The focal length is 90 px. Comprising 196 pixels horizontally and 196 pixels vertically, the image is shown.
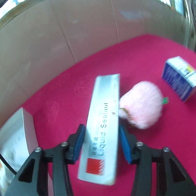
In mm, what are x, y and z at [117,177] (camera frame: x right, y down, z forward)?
(26, 116, 96)

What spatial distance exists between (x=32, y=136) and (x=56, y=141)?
6.0cm

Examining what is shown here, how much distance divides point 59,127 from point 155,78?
242 mm

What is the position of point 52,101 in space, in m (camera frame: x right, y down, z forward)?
(-0.118, 0.009, 0.219)

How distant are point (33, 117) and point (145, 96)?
0.851ft

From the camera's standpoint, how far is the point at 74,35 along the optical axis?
0.255 metres

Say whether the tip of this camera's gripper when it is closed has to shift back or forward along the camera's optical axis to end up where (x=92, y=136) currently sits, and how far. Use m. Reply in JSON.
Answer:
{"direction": "back", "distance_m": 0.021}

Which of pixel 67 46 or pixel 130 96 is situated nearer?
pixel 130 96

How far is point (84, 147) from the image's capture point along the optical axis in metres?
0.102

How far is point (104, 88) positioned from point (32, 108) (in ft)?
0.724

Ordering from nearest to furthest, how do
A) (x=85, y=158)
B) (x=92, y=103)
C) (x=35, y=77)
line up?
(x=85, y=158), (x=92, y=103), (x=35, y=77)

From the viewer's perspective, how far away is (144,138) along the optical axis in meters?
0.122

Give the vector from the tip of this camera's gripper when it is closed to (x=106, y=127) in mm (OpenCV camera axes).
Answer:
(5, -2, -19)

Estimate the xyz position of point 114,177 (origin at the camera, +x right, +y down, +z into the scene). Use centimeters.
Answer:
(1.6, 8.4, 7.1)

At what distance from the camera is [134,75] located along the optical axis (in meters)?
0.208

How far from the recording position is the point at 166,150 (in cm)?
5.6

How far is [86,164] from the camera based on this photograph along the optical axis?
87 mm

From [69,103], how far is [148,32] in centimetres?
57.0

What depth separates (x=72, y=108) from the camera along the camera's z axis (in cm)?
19.1

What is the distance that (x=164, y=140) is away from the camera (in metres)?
0.109

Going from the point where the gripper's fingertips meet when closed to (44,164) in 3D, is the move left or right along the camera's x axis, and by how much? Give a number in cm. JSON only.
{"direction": "left", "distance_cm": 5.2}

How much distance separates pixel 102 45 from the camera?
32.9cm

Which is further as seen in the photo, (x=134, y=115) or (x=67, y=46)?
(x=67, y=46)

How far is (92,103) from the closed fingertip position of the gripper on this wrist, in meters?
0.035

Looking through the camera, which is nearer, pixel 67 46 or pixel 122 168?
pixel 122 168

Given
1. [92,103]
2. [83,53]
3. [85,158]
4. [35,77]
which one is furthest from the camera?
[83,53]

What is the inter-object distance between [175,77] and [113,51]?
23.4cm
